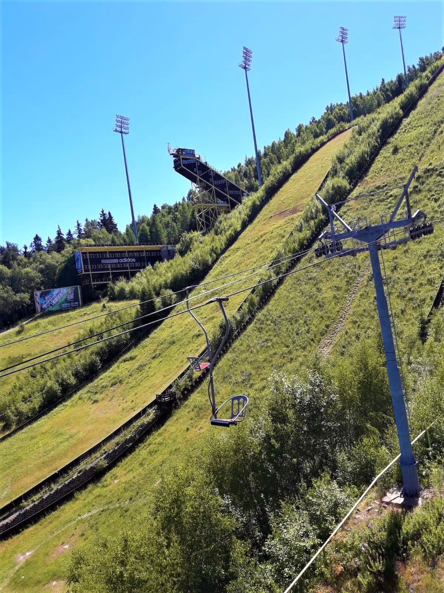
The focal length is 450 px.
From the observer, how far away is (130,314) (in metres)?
57.3

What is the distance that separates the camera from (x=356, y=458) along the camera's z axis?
781 inches

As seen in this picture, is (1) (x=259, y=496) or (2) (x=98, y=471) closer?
(1) (x=259, y=496)

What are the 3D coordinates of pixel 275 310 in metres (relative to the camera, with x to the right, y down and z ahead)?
(5.00, 1.29, 41.47)

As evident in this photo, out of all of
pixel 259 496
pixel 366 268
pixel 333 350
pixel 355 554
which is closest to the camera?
pixel 355 554

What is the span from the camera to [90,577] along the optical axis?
1695cm

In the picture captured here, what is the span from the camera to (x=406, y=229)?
42.8 ft

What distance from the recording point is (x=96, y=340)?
55.8 meters

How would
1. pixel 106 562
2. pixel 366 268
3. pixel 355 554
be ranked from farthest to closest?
1. pixel 366 268
2. pixel 106 562
3. pixel 355 554

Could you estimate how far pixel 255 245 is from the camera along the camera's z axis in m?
59.4

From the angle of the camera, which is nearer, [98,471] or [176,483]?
[176,483]

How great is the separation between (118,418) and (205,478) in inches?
802

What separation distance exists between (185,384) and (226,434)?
14548 mm

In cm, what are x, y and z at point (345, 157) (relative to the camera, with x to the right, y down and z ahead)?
(1796, -2016, 6475)

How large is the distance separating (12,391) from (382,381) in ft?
146

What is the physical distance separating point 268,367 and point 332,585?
22.1m

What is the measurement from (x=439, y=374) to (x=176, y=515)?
42.8 ft

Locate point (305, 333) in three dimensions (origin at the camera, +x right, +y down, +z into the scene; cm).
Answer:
(669, 300, 3597)

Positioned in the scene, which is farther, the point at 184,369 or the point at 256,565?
the point at 184,369

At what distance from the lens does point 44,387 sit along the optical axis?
50875mm

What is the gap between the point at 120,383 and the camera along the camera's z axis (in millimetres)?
46406

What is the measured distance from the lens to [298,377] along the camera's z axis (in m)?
24.9

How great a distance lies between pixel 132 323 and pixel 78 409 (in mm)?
12701
